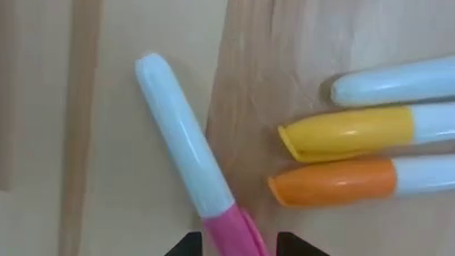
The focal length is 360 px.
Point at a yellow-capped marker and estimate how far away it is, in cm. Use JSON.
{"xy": [405, 126], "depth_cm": 10.6}
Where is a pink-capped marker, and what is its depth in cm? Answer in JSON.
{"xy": [204, 182], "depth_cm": 11.1}
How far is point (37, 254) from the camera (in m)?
0.126
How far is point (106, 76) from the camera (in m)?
0.110
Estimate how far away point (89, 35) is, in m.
0.106
